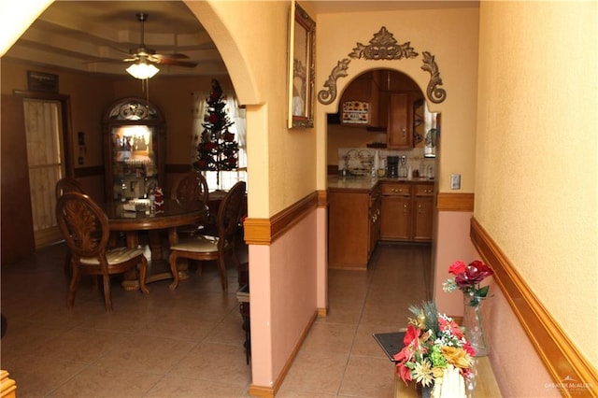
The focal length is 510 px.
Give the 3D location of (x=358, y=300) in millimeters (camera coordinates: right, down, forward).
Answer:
(538, 919, 4629)

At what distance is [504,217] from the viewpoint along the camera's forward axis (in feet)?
6.38

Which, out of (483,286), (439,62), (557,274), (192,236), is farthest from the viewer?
(192,236)

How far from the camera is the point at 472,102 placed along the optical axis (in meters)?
3.80

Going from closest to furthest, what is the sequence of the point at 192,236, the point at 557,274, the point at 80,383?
the point at 557,274 → the point at 80,383 → the point at 192,236

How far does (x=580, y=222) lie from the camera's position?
1.12 m

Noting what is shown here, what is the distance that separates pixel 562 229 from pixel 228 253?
13.6 feet

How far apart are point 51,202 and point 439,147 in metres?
5.37

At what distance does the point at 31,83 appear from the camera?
6238mm

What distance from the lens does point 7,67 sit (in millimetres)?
5828

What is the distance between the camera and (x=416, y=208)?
259 inches

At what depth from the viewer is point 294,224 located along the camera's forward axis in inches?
134

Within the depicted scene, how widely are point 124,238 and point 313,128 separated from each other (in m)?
3.05

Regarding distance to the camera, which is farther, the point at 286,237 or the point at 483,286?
the point at 286,237

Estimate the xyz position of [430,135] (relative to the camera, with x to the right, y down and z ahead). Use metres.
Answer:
(1.80, -0.88, 6.98)

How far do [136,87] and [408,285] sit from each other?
519 centimetres

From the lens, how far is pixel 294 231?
3438 millimetres

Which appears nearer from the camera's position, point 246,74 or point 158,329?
point 246,74

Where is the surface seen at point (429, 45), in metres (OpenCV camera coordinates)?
(0.98, -1.15, 3.83)

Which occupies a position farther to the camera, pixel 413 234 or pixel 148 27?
pixel 413 234

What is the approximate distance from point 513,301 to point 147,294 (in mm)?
3767

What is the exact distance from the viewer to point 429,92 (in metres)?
3.86

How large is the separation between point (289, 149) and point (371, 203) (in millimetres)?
2651
